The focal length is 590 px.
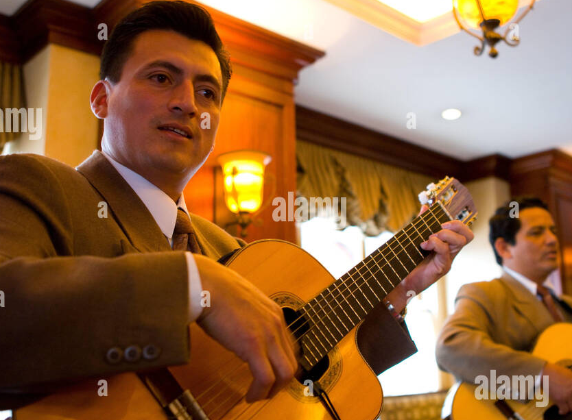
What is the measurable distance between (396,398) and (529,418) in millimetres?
3408

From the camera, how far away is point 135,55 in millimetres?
1181

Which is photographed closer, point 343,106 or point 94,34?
point 94,34

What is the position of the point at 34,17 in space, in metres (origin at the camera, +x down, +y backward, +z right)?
(-1.14, -3.63, -1.49)

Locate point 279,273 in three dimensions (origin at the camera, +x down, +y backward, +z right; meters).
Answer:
(0.12, -1.11, -0.01)

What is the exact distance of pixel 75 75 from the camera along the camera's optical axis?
12.0 ft

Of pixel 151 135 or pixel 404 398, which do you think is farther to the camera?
pixel 404 398

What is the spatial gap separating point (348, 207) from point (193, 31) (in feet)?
14.7

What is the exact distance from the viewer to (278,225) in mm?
4037

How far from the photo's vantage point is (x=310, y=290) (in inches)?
44.9

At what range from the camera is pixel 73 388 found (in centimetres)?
75

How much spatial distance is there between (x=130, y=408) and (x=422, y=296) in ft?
19.5

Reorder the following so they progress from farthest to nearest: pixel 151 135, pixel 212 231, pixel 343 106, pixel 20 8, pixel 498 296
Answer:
pixel 343 106 → pixel 20 8 → pixel 498 296 → pixel 212 231 → pixel 151 135

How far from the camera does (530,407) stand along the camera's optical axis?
221 centimetres

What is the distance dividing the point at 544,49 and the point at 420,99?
1123mm

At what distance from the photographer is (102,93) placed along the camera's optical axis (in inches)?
49.5

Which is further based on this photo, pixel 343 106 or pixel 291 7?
pixel 343 106

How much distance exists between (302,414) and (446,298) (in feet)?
20.0

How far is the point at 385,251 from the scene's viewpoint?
4.25ft

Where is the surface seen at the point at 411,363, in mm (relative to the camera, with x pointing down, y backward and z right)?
(1698, -6341, 1383)

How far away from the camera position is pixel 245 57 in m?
4.03

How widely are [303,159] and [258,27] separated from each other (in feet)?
5.30

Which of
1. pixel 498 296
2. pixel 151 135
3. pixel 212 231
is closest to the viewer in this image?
pixel 151 135
